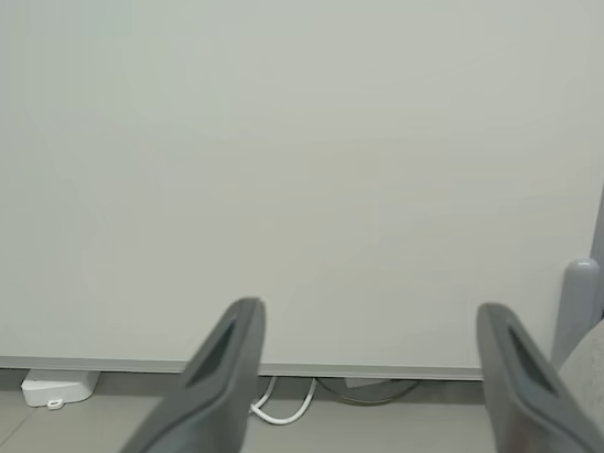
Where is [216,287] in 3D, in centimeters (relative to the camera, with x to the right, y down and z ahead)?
(-10.4, 7.7, 68.5)

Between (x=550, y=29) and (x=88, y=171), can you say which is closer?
(x=550, y=29)

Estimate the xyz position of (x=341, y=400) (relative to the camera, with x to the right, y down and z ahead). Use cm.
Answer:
(5.6, 25.1, 75.5)

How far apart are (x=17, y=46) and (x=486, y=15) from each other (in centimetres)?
47.4

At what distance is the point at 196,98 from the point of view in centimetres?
59.7

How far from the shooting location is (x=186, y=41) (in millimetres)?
577

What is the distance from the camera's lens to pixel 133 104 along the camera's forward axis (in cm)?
61.3

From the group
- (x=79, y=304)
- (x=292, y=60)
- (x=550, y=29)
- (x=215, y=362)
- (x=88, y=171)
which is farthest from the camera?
(x=79, y=304)

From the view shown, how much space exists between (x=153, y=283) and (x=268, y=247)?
0.524 ft

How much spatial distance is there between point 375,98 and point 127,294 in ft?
1.304

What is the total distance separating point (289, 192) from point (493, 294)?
0.268 metres

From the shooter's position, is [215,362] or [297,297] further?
[297,297]

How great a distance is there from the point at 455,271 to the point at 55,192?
0.475m

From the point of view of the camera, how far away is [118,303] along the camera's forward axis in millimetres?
722

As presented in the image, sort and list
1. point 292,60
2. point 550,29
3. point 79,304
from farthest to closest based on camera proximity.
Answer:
1. point 79,304
2. point 292,60
3. point 550,29

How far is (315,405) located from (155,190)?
0.361m

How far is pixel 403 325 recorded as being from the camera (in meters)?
0.658

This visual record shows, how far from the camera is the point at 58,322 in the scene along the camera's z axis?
29.62 inches

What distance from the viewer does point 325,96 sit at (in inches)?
22.40

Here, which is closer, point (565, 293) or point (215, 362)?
point (215, 362)

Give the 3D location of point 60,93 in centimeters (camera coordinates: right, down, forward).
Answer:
(-25.3, -13.8, 62.5)

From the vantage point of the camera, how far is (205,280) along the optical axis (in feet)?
2.245

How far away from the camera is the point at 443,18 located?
0.520 meters
